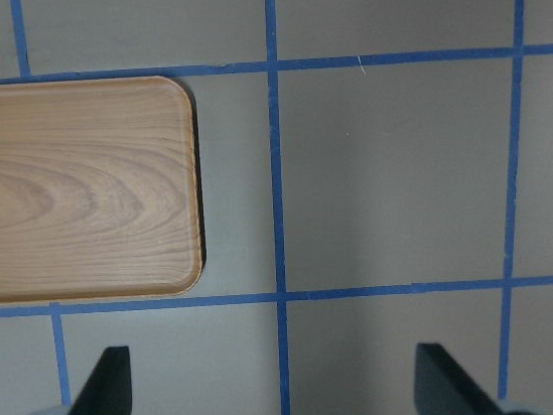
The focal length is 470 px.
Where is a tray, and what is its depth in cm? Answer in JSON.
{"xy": [52, 191], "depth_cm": 48.0}
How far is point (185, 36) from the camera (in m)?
0.46
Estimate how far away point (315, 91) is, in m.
0.47
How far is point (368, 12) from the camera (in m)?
0.46
